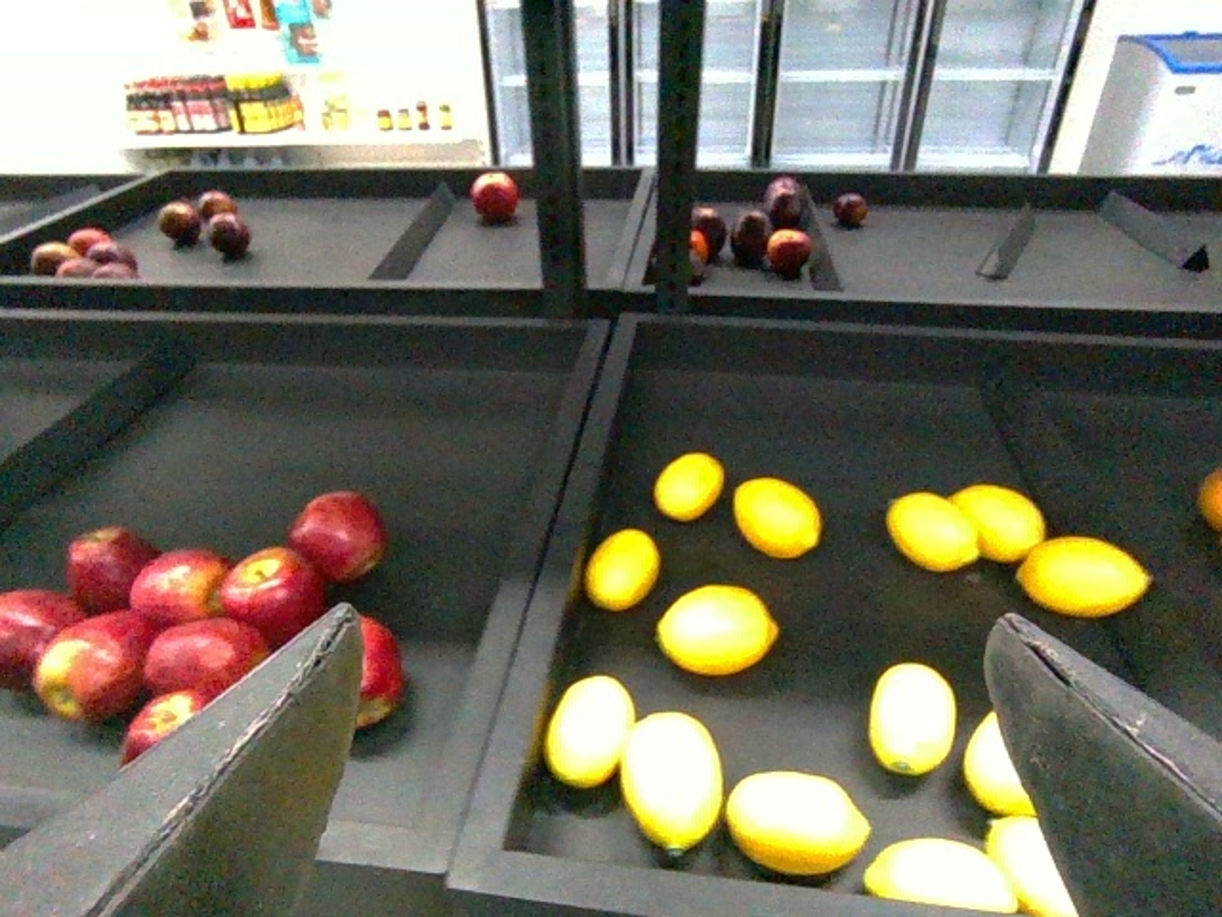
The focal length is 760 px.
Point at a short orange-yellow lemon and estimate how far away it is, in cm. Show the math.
Pixel: (778, 518)
Endpoints: (734, 518), (821, 518)
Size in pixels = 821 - 734 = 87 px
Physical size: about 8.1 cm
Depth = focal length * physical size / size in pixels = 760 * 8.1 / 87 = 70.8 cm
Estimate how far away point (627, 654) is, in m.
0.614
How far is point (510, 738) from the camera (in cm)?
45.6
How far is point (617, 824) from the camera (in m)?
0.504
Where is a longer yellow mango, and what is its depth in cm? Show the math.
Pixel: (797, 824)
Endpoints: (726, 824), (869, 824)
Size in pixels = 869 - 726 = 143 px
Physical size: about 8.5 cm
Depth = focal length * physical size / size in pixels = 760 * 8.5 / 143 = 45.2 cm
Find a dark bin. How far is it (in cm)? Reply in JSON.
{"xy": [575, 480], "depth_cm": 67.7}
